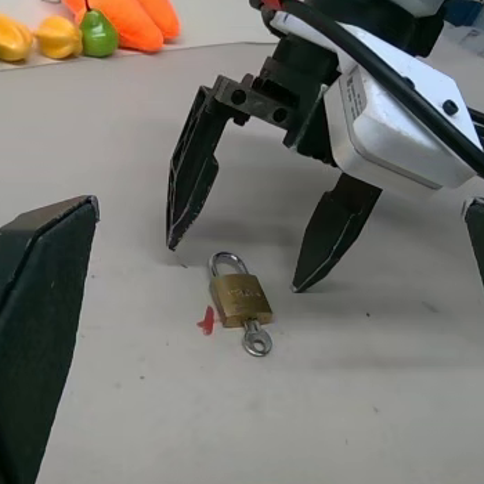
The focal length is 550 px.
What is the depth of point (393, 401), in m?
0.237
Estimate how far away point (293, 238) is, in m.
0.304
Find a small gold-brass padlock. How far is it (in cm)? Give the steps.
Position in the image: (238, 296)
Edges: (213, 299), (259, 282)
Apparent size = √((259 − 213)² + (299 − 282)²) = 49 px
True size ≈ 2.4 cm
Distance from the camera = focal length × true size / apparent size = 550 × 2.4 / 49 = 26.9 cm
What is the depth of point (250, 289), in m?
0.252
